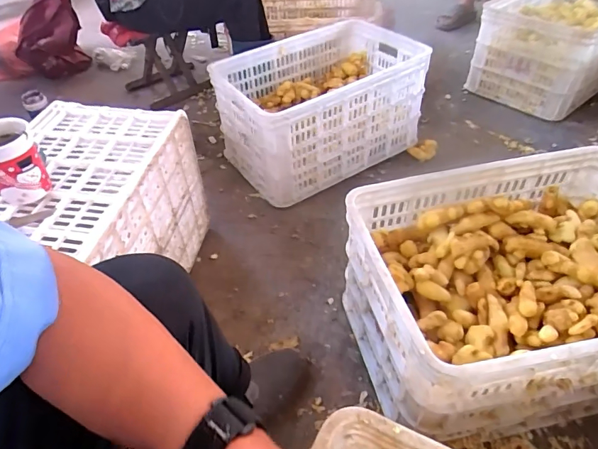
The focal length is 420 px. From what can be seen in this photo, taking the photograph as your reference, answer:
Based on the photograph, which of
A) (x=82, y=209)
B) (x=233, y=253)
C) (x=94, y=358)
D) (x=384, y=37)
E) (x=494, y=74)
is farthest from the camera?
(x=494, y=74)

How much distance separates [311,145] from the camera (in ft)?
3.503

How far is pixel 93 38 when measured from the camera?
238.3 centimetres

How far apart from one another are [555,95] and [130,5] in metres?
1.345

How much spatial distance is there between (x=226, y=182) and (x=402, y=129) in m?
0.531

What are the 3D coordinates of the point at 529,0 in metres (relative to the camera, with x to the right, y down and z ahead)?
(0.812, -0.791, 1.511)

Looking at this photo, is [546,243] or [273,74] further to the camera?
[273,74]

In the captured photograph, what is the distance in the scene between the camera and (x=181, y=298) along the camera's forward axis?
15.80 inches

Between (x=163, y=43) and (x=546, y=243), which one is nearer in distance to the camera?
(x=546, y=243)

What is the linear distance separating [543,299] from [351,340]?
34.2cm

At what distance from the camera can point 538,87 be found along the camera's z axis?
131.7 cm

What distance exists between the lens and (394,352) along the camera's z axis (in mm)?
652

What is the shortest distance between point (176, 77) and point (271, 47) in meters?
0.670

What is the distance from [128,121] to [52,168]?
17.3cm

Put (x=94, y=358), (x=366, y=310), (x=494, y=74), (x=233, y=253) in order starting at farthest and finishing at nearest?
(x=494, y=74), (x=233, y=253), (x=366, y=310), (x=94, y=358)

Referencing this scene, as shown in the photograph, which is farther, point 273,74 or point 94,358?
point 273,74

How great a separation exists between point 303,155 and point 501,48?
823mm

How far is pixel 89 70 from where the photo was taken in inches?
69.90

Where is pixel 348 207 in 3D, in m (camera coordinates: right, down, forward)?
(0.084, -0.029, 0.727)

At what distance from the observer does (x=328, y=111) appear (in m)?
1.019

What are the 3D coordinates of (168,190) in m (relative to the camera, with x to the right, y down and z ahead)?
(-0.255, -0.066, 0.810)

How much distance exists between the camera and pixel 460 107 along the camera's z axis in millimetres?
1535

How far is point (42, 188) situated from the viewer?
25.64 inches
